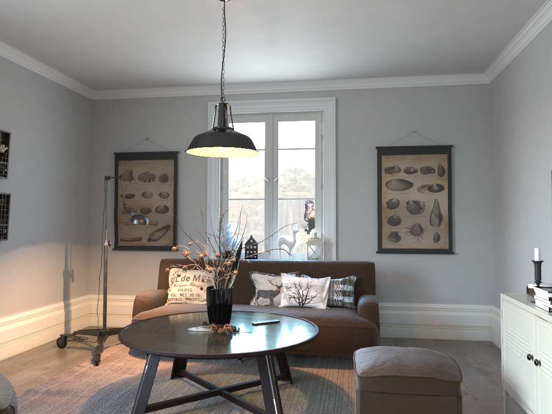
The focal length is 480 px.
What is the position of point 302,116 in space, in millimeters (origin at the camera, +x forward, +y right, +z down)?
(5318, 297, -970)

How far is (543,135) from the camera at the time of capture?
361 centimetres

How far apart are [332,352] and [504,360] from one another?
1.32 m

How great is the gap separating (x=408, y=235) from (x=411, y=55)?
182 centimetres

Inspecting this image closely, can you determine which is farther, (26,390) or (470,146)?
(470,146)

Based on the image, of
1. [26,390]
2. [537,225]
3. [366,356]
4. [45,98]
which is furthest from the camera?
[45,98]

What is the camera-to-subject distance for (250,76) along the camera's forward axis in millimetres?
5060

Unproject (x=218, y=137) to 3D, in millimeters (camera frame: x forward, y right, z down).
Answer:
(3027, -367, -422)

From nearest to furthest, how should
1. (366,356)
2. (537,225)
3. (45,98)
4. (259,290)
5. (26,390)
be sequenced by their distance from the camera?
(366,356) → (26,390) → (537,225) → (259,290) → (45,98)

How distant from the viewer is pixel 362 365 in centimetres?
263

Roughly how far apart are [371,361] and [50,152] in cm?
388

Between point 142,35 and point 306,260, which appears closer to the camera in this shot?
point 142,35

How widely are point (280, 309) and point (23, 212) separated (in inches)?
101

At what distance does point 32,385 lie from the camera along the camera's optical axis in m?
3.50

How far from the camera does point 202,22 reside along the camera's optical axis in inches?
145

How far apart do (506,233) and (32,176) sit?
4.54m

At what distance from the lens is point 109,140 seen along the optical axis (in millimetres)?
5628

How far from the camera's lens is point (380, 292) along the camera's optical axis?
507cm

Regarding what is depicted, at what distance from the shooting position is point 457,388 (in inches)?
96.7

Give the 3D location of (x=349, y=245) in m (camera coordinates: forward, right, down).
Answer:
(5.14, 0.79, 0.44)

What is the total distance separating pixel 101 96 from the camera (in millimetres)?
5633

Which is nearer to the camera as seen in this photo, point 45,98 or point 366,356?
point 366,356

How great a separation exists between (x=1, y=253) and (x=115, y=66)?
2048 millimetres
